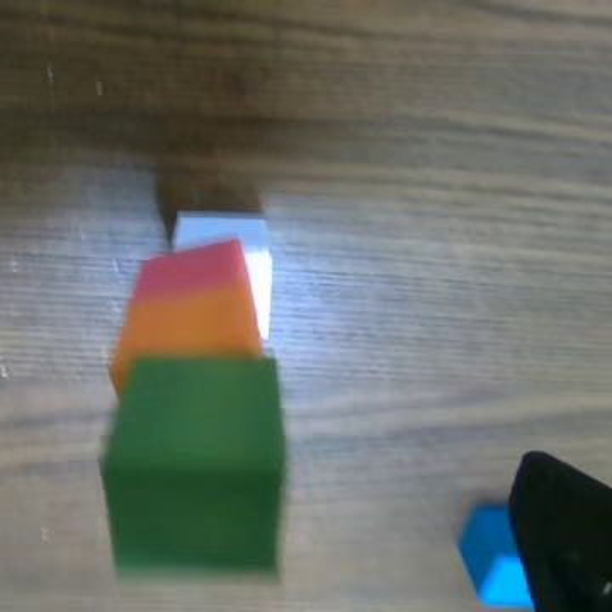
**Question:** If this photo were printed on thin paper and held up to a light, would the blue cube seen at [487, 544] look to the left or right of the green cube seen at [191, 468] when seen from the front?
**Answer:** Right

**Question:** A gripper sweeps horizontally across the image from the left edge to the right edge. Which does it pass first, the blue cube seen at [487, 544] or the green cube seen at [191, 468]?
**Answer:** The green cube

**Question:** If the camera's view of one object were obstructed by the other after lining them up, which would be getting obstructed, the blue cube seen at [487, 544] or the green cube seen at [191, 468]?
**Answer:** The blue cube

